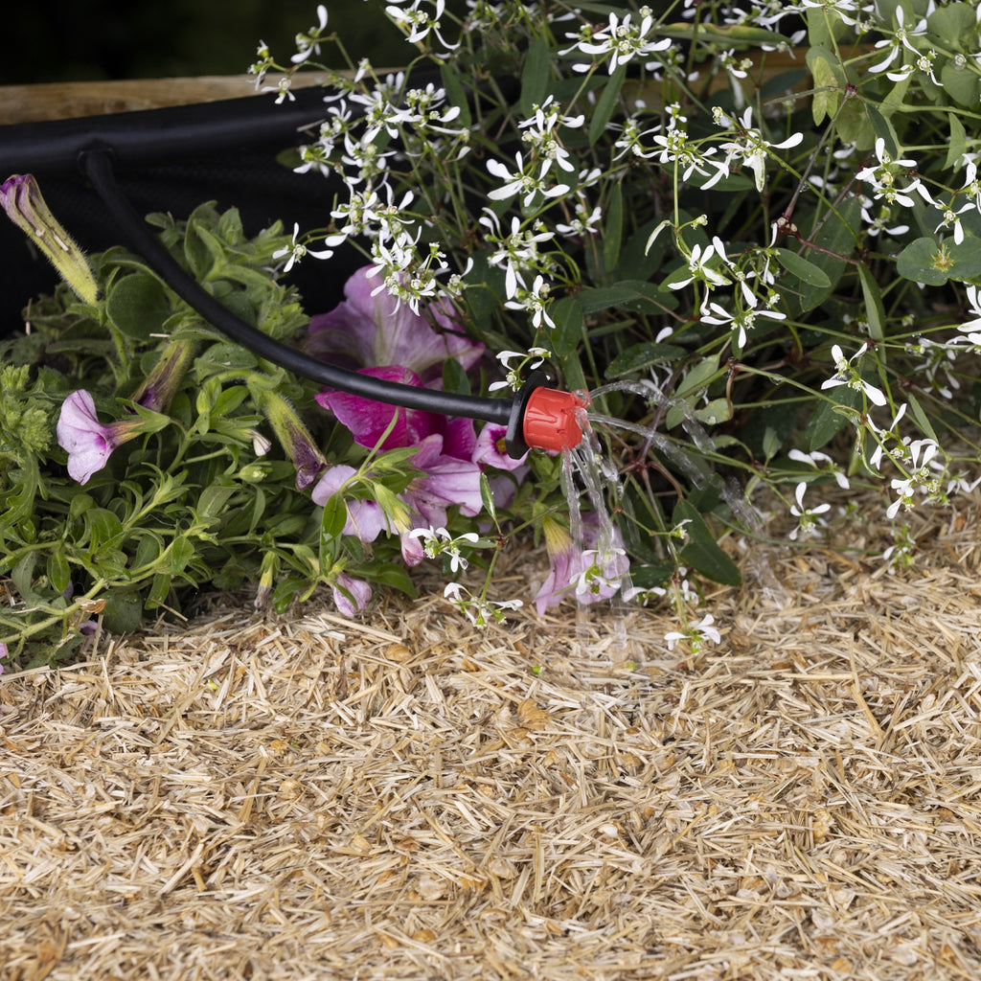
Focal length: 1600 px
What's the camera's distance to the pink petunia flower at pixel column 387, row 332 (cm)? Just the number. 48.6
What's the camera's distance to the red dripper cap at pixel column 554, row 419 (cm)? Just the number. 40.3
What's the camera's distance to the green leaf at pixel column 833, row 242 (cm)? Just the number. 44.2
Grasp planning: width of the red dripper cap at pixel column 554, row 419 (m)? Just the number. 0.017
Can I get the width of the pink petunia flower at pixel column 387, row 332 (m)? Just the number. 0.052
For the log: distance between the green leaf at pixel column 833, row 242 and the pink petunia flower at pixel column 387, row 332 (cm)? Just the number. 13.5
